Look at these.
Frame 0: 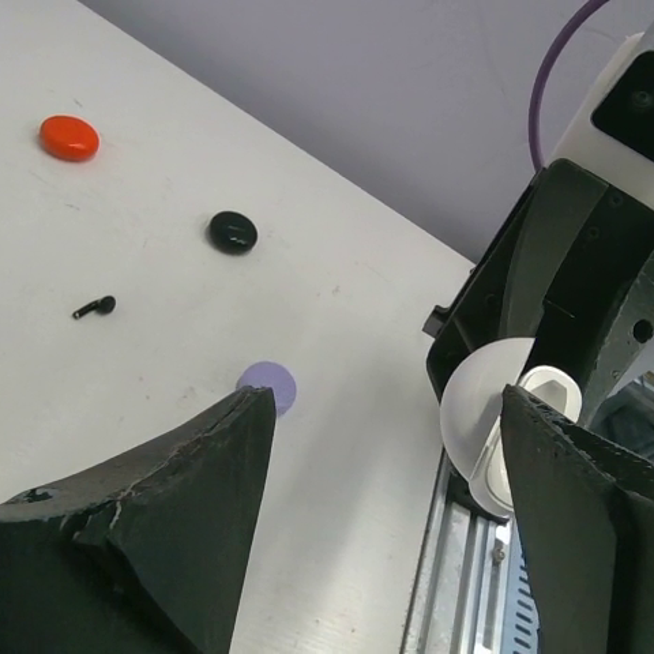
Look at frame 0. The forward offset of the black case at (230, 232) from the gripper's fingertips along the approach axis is 0.335 meters.
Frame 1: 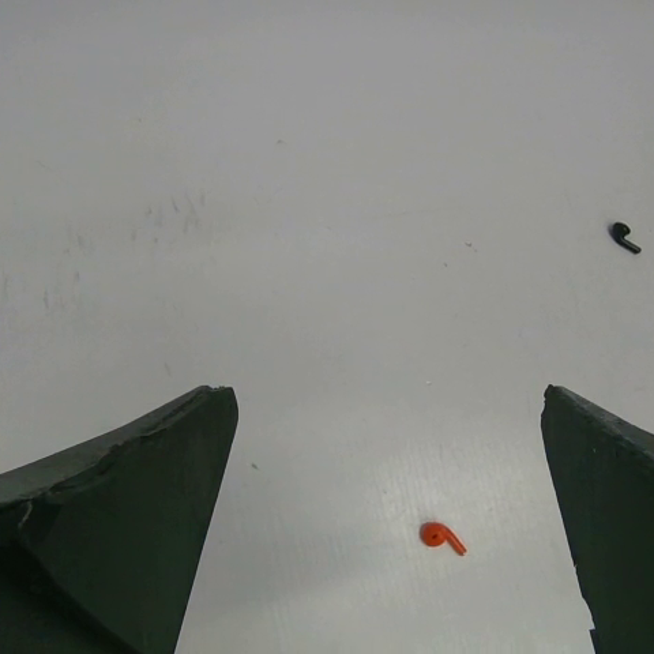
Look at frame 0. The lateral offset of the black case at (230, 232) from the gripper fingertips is 0.157 meters left.
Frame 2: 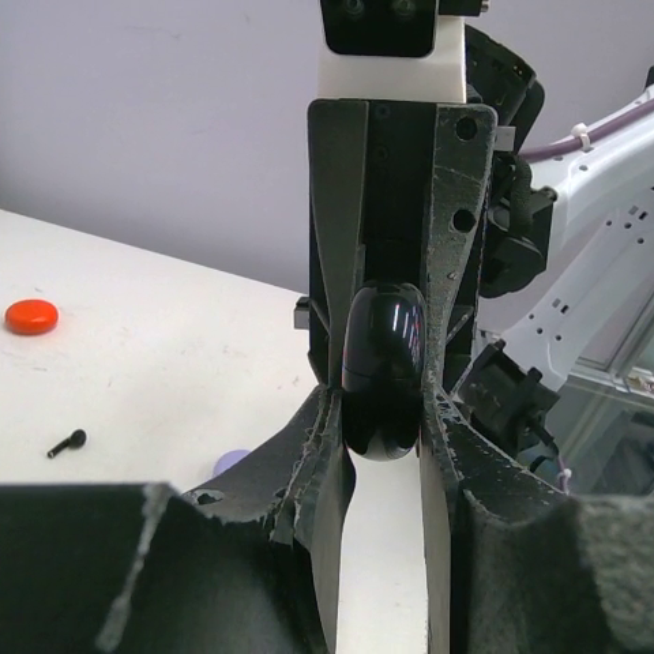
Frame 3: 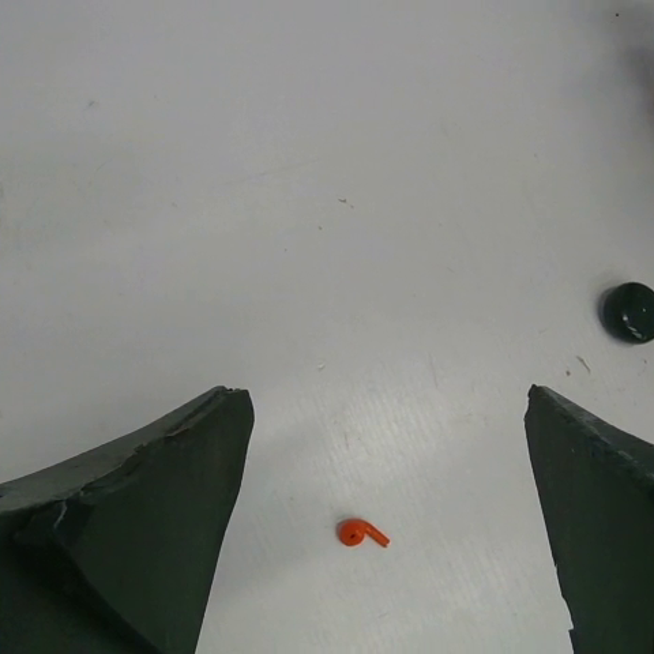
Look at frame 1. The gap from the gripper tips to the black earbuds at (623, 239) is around 0.382 meters.
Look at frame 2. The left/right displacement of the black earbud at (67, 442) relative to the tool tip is 0.280 meters left.
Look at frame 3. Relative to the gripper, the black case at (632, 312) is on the right.
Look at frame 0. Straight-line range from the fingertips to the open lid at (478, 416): 0.034 meters.
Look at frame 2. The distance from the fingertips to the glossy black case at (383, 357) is 0.026 meters.
